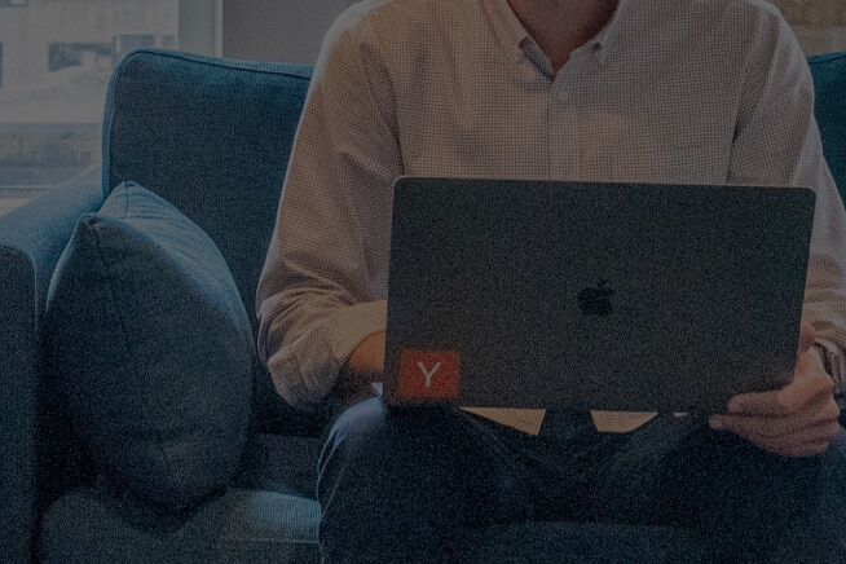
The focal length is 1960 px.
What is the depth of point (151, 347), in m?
1.539
